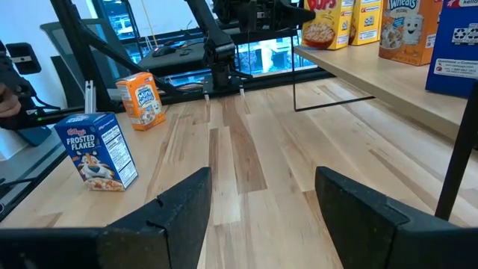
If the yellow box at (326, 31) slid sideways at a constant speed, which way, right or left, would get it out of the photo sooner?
Right.
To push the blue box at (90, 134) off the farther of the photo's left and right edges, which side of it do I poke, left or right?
Left.
